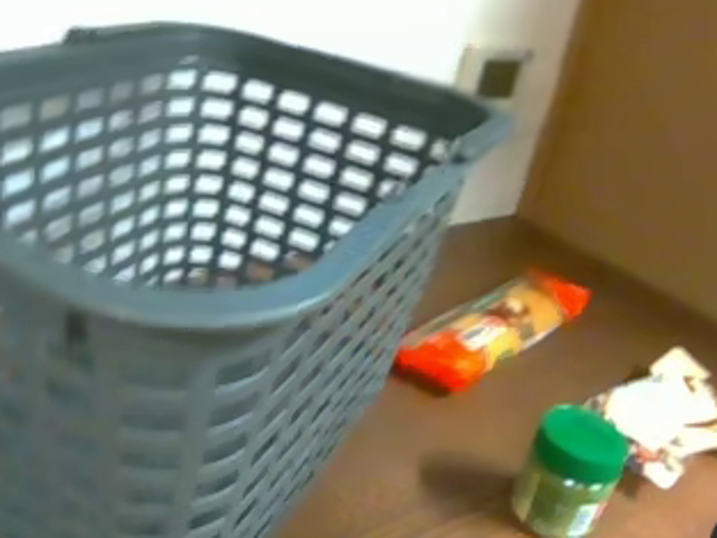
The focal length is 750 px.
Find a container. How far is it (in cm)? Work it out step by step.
Position in the image: (571, 472)
Endpoints: (538, 533), (598, 415)
Size in pixels = √((598 - 538)² + (533 - 415)²) = 132 px
True size ≈ 10.1 cm
Depth = focal length × true size / size in pixels = 750 × 10.1 / 132 = 57.4 cm
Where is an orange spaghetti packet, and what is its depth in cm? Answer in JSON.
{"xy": [454, 349], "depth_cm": 72.2}
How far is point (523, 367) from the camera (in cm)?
78.5
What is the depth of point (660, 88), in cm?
98.9
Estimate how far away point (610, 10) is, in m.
1.020
